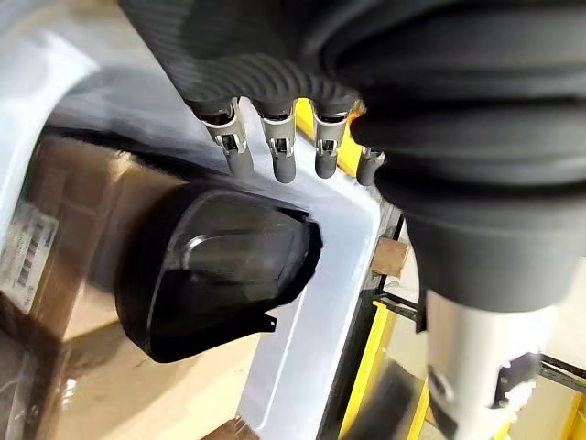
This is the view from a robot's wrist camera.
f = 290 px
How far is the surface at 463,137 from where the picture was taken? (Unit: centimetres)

~4.8 centimetres

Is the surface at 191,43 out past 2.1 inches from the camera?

Yep

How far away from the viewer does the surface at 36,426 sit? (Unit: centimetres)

~18.4 centimetres

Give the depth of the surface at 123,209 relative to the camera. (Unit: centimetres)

~18.2 centimetres

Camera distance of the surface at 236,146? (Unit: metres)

~0.141 metres

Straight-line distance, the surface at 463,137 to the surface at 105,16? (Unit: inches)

~5.9 inches

